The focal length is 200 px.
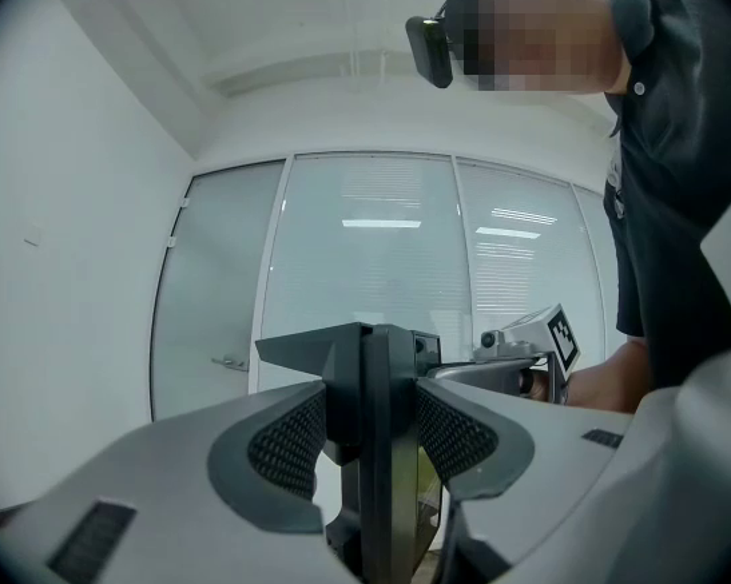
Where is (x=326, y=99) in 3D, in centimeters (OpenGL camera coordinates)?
(-33.0, 156.8, -123.7)

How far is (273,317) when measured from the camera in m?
0.974

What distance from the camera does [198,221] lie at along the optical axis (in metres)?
1.111

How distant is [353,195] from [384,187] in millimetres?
186

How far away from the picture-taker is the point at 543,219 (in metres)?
0.996

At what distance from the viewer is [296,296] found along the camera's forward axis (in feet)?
3.253

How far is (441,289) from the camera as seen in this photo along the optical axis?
0.961 metres

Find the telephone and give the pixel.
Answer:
(377, 368)

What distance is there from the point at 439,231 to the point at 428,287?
31.8cm

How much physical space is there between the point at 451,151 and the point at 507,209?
52.4 cm

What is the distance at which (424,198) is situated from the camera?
1055mm

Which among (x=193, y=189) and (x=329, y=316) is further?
(x=193, y=189)

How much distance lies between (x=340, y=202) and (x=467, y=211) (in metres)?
0.729

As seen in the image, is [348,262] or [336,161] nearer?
[348,262]

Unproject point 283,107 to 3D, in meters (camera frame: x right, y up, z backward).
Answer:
(-0.697, 1.533, -1.247)

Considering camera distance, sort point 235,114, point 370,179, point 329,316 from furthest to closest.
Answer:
point 235,114, point 370,179, point 329,316

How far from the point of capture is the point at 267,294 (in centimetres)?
99.2

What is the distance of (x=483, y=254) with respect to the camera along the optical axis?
3.201 feet
